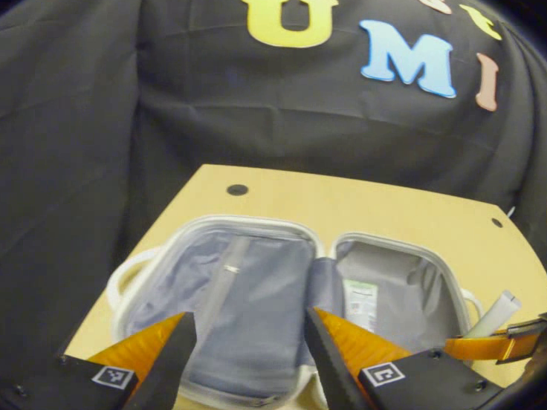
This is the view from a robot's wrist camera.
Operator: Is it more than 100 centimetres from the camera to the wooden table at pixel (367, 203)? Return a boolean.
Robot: False
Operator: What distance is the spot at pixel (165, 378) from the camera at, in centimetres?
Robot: 6.7 centimetres
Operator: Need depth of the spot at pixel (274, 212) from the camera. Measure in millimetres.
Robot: 618 millimetres
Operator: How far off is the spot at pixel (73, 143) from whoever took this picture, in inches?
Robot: 26.1 inches
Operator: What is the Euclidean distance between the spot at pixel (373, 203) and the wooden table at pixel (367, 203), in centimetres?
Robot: 2.1 centimetres
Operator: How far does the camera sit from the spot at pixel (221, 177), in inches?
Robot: 29.8 inches
